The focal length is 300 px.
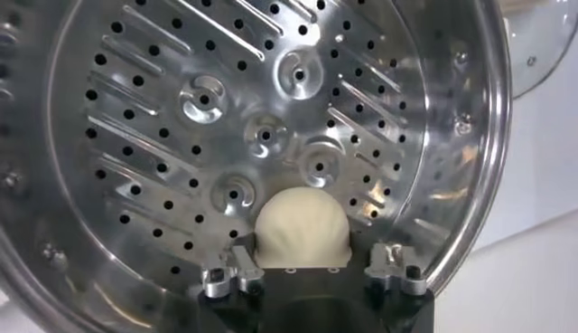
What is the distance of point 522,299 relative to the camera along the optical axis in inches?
19.86

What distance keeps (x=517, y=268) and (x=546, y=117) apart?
0.256 meters

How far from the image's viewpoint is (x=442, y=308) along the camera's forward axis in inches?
18.29

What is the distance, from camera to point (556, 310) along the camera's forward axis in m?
0.535

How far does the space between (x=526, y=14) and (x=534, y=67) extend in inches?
3.09

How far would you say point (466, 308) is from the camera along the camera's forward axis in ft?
1.557

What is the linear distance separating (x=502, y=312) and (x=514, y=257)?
0.094m

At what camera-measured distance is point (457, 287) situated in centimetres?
47.2

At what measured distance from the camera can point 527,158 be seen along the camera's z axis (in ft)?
1.614

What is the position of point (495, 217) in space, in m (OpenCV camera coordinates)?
(0.346, 0.077, 0.499)

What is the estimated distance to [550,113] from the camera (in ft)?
1.586

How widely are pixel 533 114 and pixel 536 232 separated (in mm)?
211

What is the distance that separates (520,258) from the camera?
1.647 ft

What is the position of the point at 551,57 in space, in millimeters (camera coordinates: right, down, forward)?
(405, -178, 459)

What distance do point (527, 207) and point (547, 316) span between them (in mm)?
204

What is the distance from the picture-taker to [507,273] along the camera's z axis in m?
0.494

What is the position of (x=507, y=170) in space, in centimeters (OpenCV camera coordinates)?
(35.5, -0.3, 48.5)
